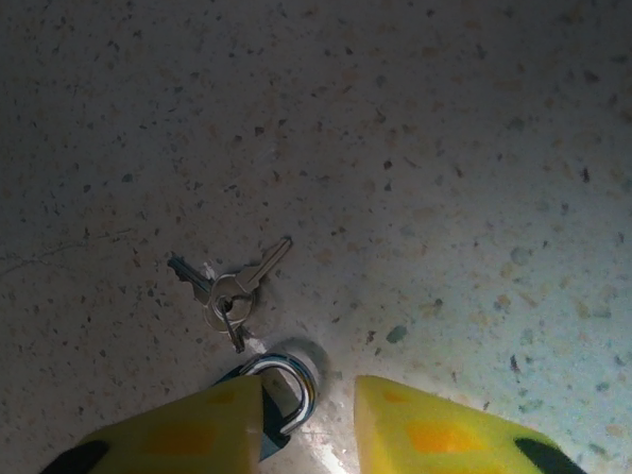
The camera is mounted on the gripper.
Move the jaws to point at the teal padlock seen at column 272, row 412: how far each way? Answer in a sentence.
To point right at the teal padlock seen at column 272, row 412, I need to shift 0.010 m left and 0.021 m down.
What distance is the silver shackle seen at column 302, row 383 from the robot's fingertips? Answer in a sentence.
The gap between the jaw tips and the silver shackle seen at column 302, row 383 is about 0.017 m.
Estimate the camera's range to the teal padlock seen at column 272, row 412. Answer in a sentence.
From the viewpoint of this photo, the teal padlock seen at column 272, row 412 is 0.114 m away.
